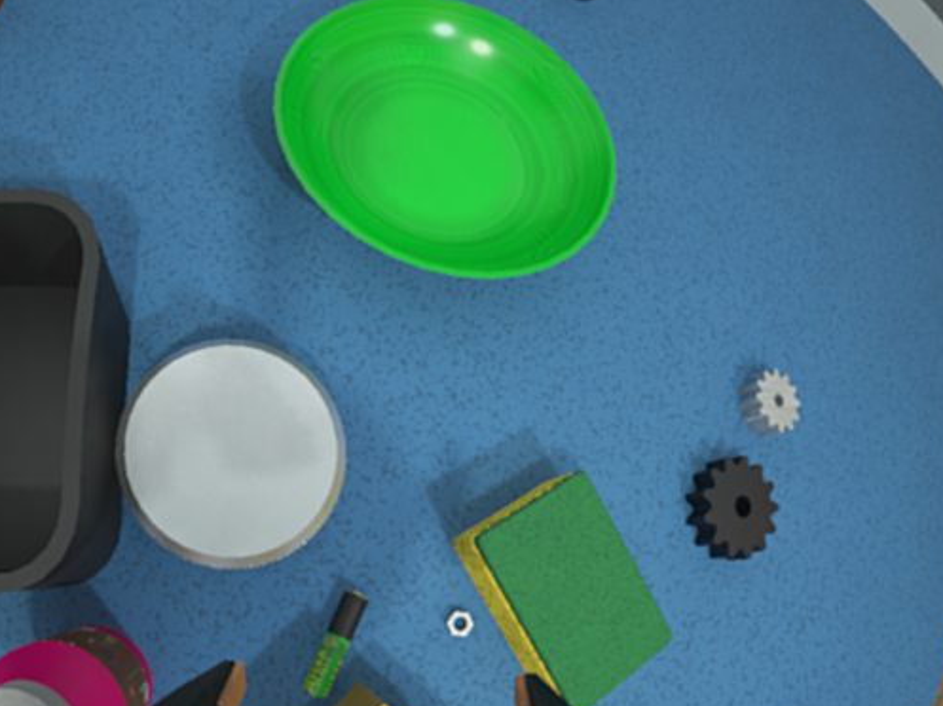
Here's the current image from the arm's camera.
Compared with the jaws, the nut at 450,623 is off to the right.
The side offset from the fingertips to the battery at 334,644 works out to 1.0 in to the left.
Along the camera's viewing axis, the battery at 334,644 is 9.3 in out.
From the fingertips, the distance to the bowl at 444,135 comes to 10.7 in.
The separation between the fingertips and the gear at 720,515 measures 8.7 in.
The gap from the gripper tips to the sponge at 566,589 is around 4.9 in.
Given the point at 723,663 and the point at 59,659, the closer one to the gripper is the point at 59,659.
